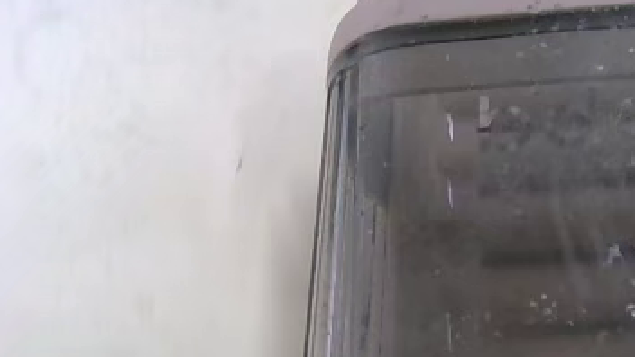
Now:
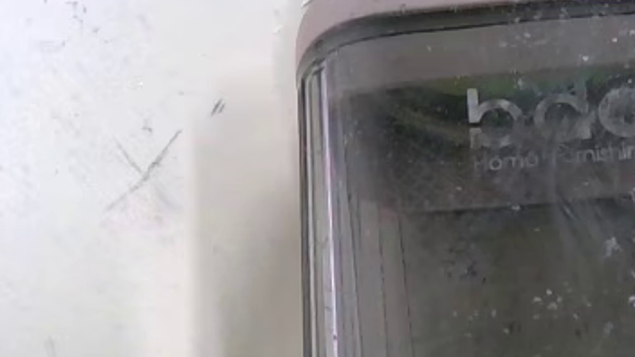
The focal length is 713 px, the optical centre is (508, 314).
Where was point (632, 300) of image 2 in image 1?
moved
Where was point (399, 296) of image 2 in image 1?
moved
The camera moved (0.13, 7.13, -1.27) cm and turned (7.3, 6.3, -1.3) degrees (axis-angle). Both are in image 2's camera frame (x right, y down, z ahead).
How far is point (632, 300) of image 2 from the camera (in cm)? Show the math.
Match in image 1: it moved, so can't triangulate
Depth by eye ≈ 8.0 cm
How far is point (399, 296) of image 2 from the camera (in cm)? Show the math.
Match in image 1: it moved, so can't triangulate
Depth by eye ≈ 8.1 cm
